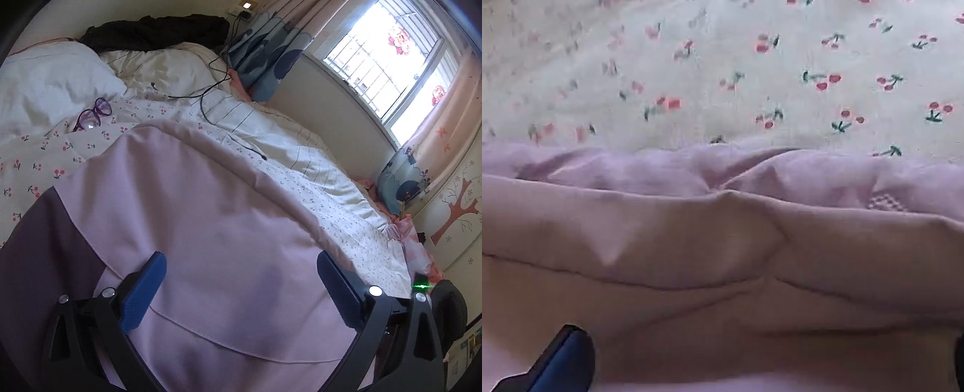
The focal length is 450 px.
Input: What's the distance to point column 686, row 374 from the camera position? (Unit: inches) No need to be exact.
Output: about 5 in
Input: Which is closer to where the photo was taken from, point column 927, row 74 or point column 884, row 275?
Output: point column 884, row 275
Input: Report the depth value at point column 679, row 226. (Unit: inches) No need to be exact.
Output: about 4 in
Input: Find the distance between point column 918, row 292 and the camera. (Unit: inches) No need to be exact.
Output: about 4 in
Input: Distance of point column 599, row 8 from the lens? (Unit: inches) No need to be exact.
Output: about 13 in
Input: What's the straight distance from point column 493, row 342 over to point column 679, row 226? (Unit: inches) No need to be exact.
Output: about 3 in
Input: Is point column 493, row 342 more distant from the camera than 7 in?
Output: no
